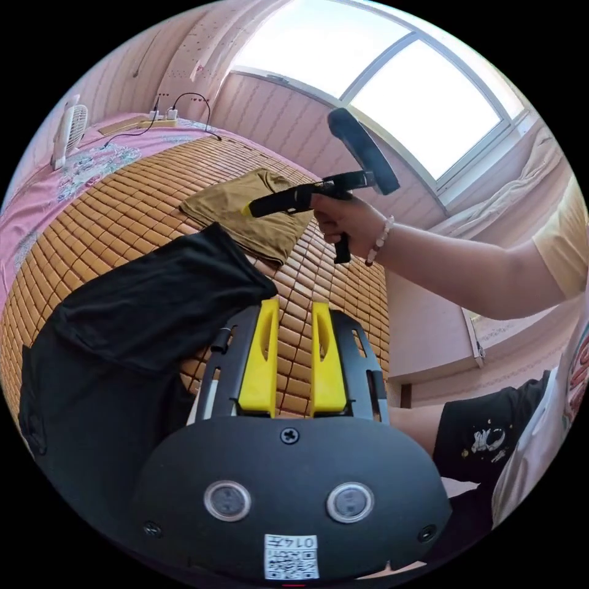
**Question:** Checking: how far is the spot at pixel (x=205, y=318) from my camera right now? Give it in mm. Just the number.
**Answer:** 232

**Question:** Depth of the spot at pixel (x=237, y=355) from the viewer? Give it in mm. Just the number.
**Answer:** 79

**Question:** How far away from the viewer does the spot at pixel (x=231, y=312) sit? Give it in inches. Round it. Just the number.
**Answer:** 10

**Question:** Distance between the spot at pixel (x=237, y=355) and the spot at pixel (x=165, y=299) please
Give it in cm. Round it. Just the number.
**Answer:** 21

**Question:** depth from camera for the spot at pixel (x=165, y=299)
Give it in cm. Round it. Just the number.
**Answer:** 21

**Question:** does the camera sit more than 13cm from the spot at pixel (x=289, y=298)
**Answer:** Yes

